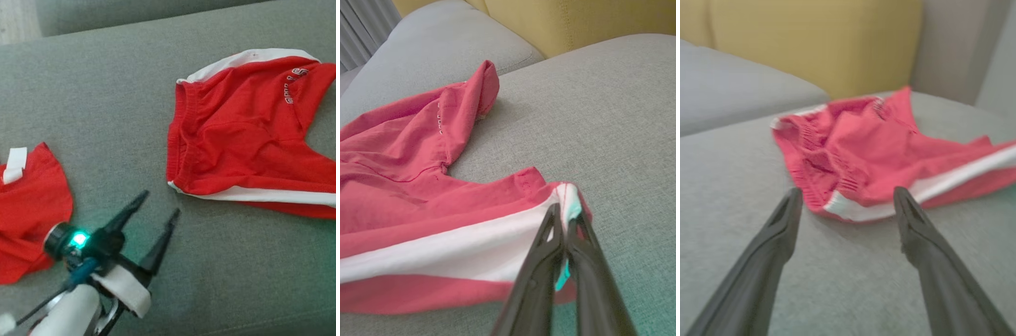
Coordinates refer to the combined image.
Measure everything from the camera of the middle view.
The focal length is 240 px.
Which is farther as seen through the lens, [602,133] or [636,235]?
[602,133]

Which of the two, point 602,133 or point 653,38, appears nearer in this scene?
point 602,133

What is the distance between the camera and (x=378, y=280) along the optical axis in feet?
0.473

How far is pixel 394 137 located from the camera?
0.278 m

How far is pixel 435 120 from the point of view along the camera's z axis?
0.284 meters

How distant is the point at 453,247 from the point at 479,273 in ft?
0.059

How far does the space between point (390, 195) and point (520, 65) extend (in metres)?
0.483

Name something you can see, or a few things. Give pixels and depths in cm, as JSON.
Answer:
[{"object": "yellow backrest", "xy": [583, 14], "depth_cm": 48.9}]

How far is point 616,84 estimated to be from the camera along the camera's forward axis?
0.262m

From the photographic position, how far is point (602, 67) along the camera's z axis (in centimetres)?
30.8

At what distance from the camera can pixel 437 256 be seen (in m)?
0.127

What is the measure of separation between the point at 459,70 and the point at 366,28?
3.277 meters

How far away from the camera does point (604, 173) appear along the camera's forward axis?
17.3 centimetres

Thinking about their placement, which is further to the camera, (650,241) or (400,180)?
(400,180)

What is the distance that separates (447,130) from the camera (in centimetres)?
25.4

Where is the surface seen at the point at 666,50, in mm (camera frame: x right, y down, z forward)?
(209, -160, 300)

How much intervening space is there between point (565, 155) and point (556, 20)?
1.443 ft

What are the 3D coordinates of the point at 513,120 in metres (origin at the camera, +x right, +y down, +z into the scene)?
(0.007, -0.049, 0.266)
